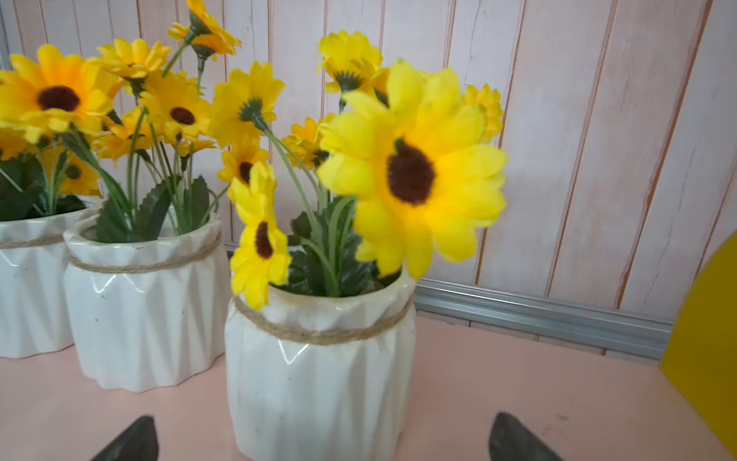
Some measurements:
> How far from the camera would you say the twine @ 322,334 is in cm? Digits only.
12
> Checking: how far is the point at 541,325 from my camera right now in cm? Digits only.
41
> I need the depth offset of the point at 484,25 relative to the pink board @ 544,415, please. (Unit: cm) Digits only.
17
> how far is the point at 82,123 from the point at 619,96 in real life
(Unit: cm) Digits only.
44
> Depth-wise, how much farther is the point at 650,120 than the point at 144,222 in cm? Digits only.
19
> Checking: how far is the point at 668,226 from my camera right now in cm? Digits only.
38
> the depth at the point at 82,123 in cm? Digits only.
11
